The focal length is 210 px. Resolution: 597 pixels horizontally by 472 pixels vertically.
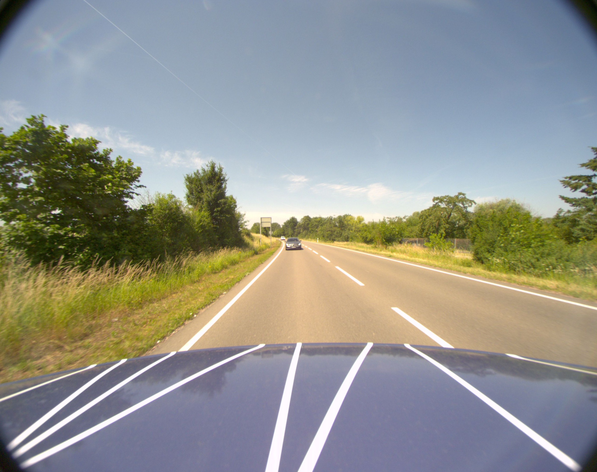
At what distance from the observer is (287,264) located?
12.5 meters

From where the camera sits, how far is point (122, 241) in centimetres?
765

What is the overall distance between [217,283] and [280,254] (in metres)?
12.1

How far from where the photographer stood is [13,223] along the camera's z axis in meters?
4.73

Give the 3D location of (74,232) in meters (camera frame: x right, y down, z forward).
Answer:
(-6.90, -0.19, 6.43)

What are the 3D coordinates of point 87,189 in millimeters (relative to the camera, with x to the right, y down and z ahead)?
(-6828, -1567, 6749)

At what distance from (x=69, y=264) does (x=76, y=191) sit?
2.11 metres

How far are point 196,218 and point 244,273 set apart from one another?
22.9 feet

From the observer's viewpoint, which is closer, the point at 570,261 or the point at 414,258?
the point at 570,261

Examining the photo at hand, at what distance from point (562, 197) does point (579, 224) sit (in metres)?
7.65

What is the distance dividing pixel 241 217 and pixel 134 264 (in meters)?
18.1

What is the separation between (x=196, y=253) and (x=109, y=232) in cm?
700

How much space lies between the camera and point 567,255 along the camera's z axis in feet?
23.5

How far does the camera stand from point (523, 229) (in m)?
9.72

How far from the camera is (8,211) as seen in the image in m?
5.23

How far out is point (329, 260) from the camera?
13.7 m

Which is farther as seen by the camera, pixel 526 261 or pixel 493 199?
pixel 493 199

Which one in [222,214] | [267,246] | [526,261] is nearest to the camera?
[526,261]

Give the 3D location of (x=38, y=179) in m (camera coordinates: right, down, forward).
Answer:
(-6.63, -1.49, 5.33)

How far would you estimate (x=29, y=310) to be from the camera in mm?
4023

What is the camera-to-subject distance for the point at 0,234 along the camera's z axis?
5.01 metres

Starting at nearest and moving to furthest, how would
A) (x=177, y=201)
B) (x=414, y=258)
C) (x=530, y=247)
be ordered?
(x=530, y=247) < (x=177, y=201) < (x=414, y=258)

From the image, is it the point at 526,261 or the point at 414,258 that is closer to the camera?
the point at 526,261
